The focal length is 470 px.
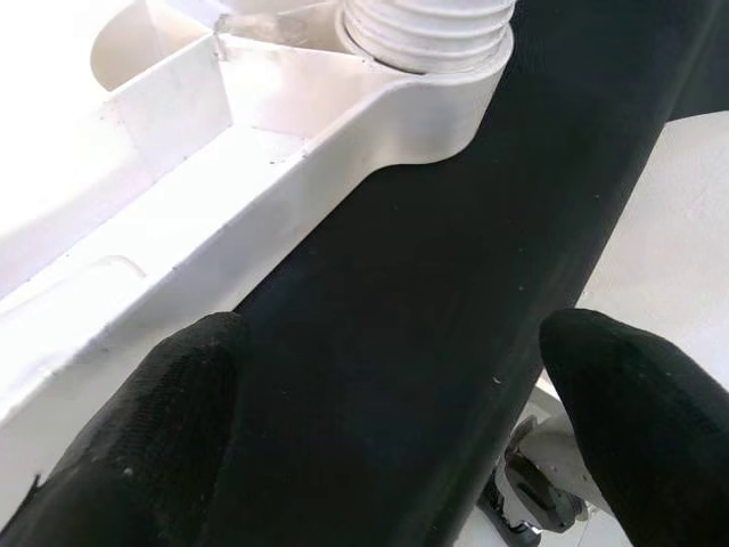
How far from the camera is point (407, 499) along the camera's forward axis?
13.2cm

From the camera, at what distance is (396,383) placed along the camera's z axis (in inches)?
5.88

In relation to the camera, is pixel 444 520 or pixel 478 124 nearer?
pixel 444 520

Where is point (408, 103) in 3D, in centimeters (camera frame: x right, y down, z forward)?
(1.4, -6.3, 17.2)

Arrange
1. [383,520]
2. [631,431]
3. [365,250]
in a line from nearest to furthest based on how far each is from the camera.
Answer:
1. [631,431]
2. [383,520]
3. [365,250]

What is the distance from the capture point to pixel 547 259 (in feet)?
0.597

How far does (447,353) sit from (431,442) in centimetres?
3.0

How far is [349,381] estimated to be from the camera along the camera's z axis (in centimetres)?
14.7

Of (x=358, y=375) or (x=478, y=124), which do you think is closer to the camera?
(x=358, y=375)

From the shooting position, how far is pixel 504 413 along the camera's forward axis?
149 millimetres

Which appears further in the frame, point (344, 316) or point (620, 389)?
point (344, 316)

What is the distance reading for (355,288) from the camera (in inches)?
6.52

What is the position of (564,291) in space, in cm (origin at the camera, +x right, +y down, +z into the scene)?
(7.4, 0.7, 17.6)

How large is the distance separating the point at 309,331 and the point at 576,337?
0.089m

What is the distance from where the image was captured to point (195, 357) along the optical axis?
77mm

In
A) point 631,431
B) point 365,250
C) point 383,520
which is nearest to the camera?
point 631,431

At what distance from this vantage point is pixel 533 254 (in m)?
0.183

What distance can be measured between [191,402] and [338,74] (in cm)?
13.7

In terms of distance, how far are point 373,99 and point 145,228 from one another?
9.7 centimetres

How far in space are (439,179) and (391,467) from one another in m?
0.116

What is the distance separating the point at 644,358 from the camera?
0.073 metres

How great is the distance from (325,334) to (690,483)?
4.33 inches

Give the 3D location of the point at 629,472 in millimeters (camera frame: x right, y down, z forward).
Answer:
(40, 31, 71)
